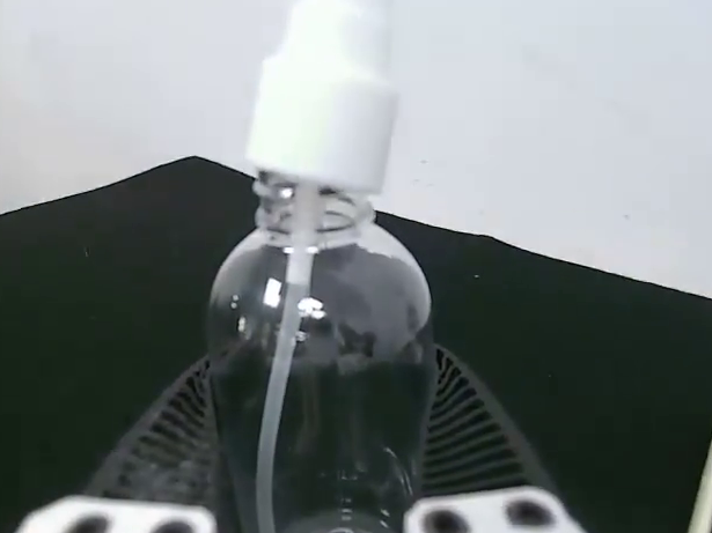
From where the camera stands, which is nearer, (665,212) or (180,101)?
(665,212)

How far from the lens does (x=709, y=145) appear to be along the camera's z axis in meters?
0.253

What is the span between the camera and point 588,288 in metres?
0.268

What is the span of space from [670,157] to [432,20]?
146 mm

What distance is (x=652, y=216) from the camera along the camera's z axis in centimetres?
28.2

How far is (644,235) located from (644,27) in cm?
10.6

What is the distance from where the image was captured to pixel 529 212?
31.8 centimetres

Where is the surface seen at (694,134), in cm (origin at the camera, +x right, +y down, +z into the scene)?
(16.2, -6.3, 25.5)

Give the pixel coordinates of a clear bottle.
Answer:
[320, 335]

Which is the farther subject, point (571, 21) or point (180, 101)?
point (180, 101)

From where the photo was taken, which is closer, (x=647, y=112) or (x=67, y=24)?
(x=647, y=112)

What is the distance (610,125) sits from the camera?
27.4 centimetres

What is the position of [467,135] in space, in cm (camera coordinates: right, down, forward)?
(6.7, -7.9, 31.9)

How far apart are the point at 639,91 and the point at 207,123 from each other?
0.320 m

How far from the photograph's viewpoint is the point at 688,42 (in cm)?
23.9

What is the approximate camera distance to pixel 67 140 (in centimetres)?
57.2

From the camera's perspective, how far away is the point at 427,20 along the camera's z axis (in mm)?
299

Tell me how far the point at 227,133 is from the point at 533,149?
24.7 centimetres
